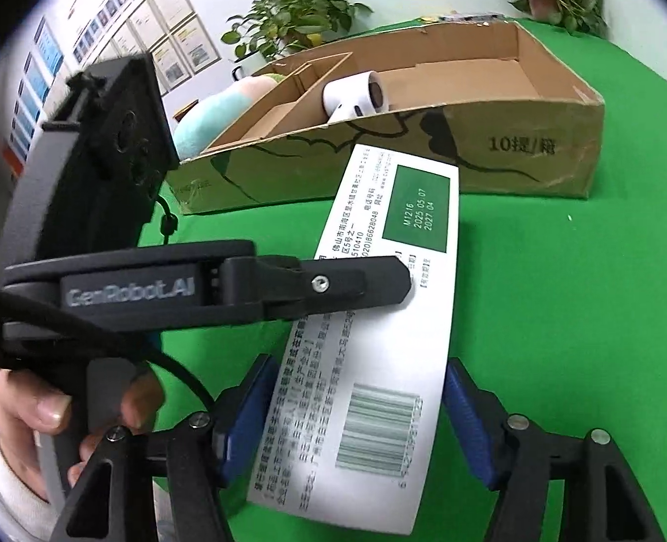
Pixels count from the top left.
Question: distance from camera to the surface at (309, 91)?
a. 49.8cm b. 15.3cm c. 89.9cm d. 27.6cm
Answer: d

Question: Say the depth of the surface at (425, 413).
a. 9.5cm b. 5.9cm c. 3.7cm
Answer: a

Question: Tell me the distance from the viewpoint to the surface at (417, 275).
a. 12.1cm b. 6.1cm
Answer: a

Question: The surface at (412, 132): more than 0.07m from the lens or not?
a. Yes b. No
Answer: a

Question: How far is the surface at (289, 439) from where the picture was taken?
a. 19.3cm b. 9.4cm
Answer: b

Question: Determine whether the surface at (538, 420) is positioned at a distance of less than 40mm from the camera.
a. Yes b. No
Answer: b

